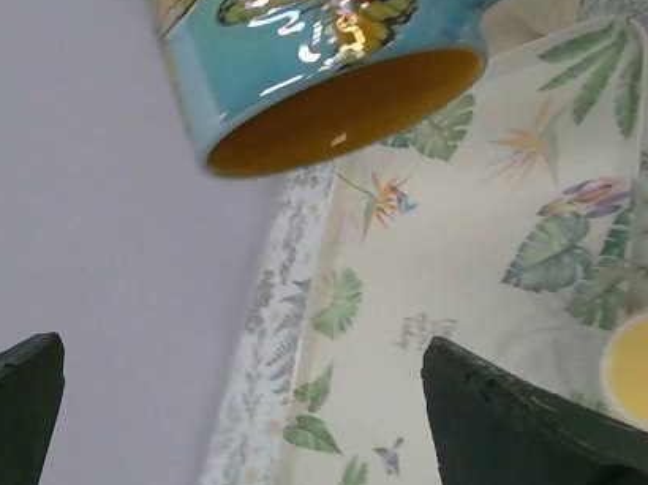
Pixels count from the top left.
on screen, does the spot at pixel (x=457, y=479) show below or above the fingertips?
below

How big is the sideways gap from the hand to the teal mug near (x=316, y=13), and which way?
right: 1.7 centimetres

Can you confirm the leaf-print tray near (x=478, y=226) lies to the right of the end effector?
yes

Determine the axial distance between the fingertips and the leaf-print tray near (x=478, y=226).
approximately 26.3 centimetres

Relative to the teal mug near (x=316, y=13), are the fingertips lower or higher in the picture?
lower

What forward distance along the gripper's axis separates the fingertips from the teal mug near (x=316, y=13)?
approximately 5.2 centimetres

